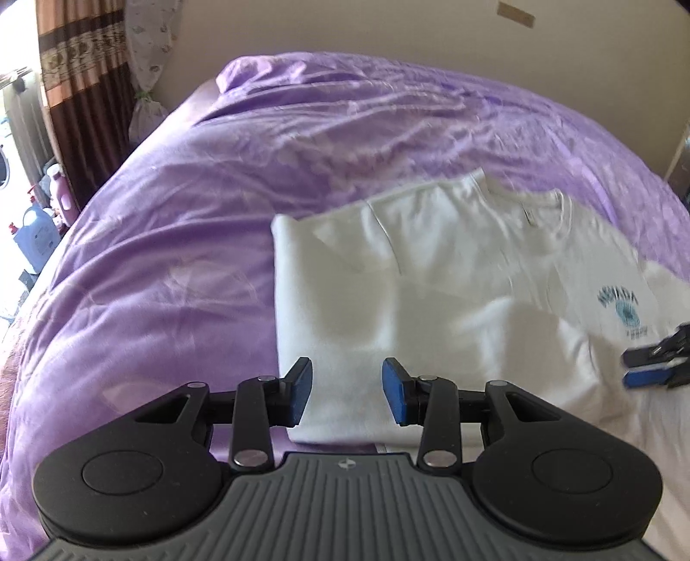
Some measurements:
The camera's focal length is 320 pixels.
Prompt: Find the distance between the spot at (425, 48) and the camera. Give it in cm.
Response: About 136.1 cm.

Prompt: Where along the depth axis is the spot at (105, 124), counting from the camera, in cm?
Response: Around 96.6 cm.

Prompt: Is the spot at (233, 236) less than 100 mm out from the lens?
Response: no

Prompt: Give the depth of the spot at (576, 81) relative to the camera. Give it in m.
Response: Maybe 1.340 m.

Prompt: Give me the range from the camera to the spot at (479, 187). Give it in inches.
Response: It's roughly 15.2 in from the lens.

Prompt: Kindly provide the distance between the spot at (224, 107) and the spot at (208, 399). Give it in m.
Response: That's roughly 0.539 m.

